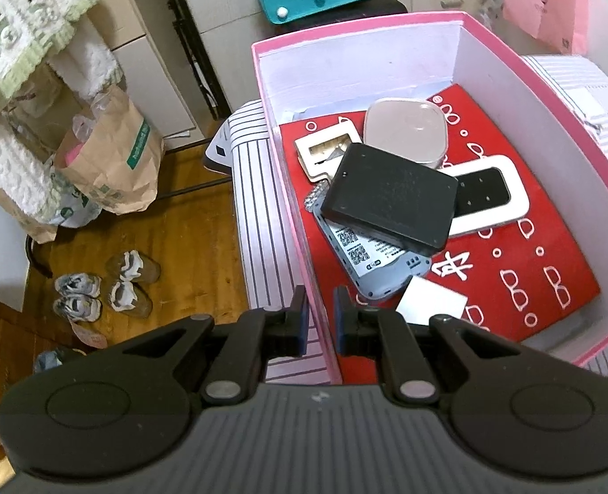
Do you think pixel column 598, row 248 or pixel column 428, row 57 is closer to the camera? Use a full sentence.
Comparing how far pixel column 598, row 248 and pixel column 428, row 57 are from the camera, the nearer is pixel column 598, row 248.

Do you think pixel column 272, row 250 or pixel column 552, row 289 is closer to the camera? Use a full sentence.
Comparing how far pixel column 272, row 250 and pixel column 552, row 289 are from the camera, the nearer is pixel column 552, row 289.

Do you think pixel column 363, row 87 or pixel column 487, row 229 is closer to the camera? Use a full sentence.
Comparing how far pixel column 363, row 87 and pixel column 487, row 229 are from the camera, the nearer is pixel column 487, row 229.

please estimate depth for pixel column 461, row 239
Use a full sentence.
The camera is separated from pixel column 461, row 239 by 23.5 centimeters.

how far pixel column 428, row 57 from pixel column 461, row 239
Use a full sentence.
The distance from pixel column 428, row 57 to pixel column 461, row 239 is 18.8 centimeters.

